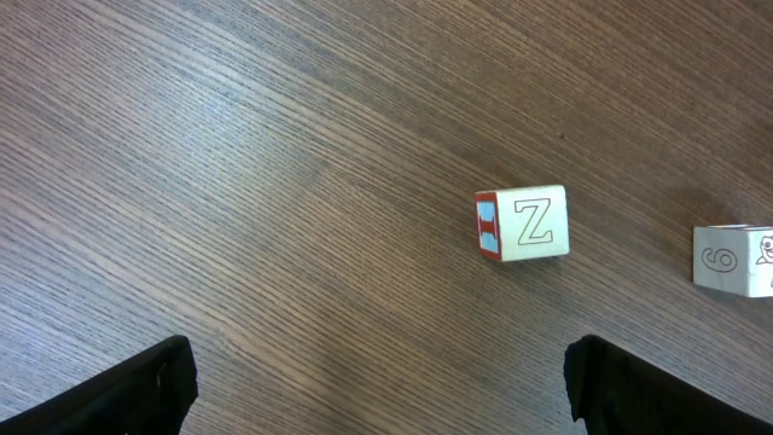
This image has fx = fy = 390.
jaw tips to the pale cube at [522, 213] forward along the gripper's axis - 77 mm
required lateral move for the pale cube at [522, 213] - Right
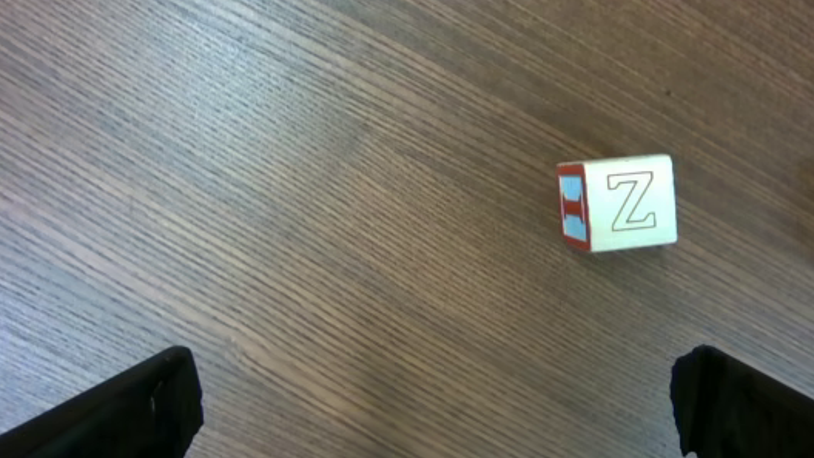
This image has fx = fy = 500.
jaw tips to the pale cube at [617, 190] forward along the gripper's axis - 77 mm
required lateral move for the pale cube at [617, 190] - Right
